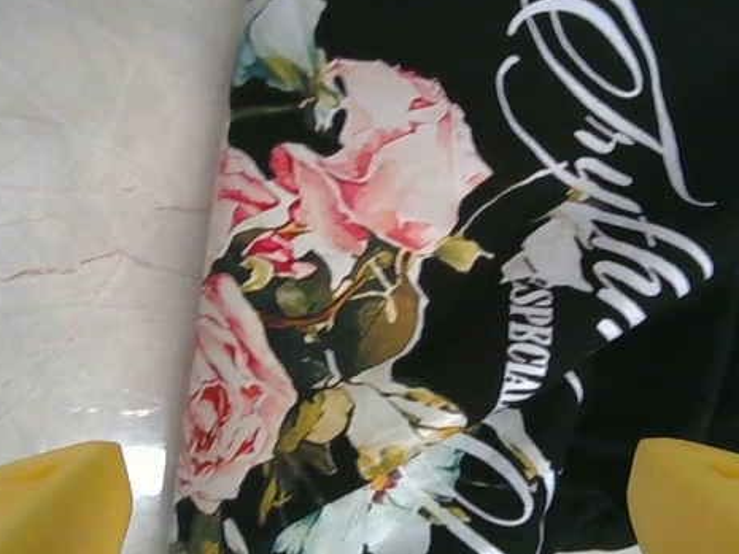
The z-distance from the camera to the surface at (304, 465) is 16.9 centimetres.
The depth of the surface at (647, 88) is 18.5 centimetres.
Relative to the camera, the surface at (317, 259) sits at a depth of 16.5 centimetres.
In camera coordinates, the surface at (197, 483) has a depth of 17.1 centimetres.
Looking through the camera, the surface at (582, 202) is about 18.2 centimetres away.
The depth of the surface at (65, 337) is 17.0 centimetres.
